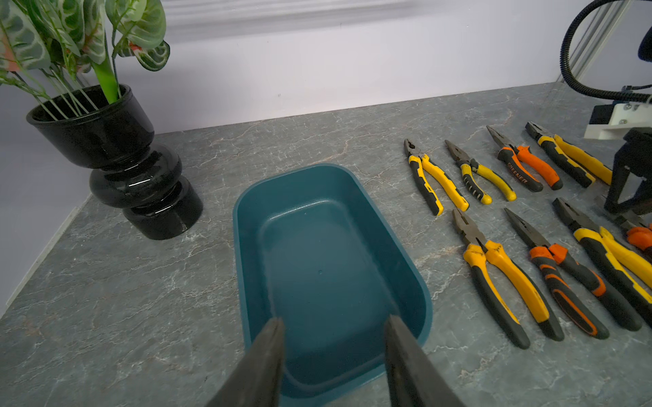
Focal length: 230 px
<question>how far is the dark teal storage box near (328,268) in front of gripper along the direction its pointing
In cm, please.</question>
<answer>About 16.5 cm</answer>
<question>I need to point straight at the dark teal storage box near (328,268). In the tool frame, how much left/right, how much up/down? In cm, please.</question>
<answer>Left: 0.1 cm / down: 11.9 cm</answer>
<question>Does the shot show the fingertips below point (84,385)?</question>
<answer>No</answer>
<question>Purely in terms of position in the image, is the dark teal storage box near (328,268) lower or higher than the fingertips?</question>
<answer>Higher</answer>
